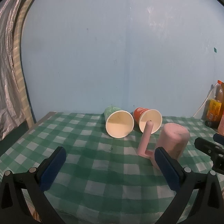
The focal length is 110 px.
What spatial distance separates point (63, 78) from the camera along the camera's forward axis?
420mm

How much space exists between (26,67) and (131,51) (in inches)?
20.76

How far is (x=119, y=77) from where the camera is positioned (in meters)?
0.423

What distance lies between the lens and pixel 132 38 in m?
0.357

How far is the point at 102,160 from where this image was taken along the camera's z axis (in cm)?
22.7

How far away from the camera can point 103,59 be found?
395 mm

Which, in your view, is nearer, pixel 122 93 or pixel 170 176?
pixel 170 176

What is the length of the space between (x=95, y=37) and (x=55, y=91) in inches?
11.86

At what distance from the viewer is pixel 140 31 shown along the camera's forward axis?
0.343 metres

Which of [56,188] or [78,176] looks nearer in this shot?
[56,188]

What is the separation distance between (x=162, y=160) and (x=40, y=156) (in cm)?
26.8

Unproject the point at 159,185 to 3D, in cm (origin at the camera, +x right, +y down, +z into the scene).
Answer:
(9.7, 14.8, 16.0)

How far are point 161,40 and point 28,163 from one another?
634 mm

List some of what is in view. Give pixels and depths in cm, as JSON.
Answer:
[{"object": "pink handle", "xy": [145, 140], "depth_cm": 23.1}]

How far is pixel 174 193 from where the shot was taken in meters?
0.135

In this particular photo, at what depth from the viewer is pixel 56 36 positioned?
0.343 meters

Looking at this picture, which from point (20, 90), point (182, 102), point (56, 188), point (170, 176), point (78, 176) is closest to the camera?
point (170, 176)

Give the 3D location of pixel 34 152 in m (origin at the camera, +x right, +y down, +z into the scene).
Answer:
(-0.210, 0.107, 0.213)
